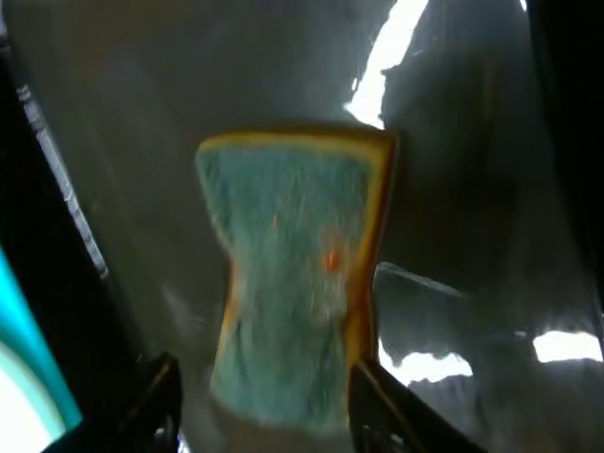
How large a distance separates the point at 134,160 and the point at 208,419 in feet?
0.39

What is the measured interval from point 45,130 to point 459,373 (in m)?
0.18

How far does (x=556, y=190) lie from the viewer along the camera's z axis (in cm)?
11.8

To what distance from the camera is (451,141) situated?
0.12 metres

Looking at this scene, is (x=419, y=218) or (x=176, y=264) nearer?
(x=419, y=218)

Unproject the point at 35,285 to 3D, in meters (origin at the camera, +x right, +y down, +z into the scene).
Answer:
(-0.102, 0.022, 0.146)

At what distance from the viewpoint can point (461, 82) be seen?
0.12 metres

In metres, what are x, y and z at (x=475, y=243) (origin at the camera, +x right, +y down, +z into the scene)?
(0.052, 0.005, 0.129)

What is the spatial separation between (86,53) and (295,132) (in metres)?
0.09

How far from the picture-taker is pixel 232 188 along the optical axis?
12.0cm

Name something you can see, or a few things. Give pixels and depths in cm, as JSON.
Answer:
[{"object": "green-and-yellow sponge", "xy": [291, 252], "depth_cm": 12.1}, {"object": "black tray floor", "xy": [468, 189], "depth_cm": 12.5}]

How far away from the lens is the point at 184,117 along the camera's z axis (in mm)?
142

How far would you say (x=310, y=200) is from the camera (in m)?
0.12

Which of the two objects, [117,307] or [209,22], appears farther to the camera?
[117,307]

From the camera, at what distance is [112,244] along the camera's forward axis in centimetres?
16.7

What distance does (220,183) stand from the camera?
120 mm

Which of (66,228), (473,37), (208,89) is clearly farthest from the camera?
(66,228)
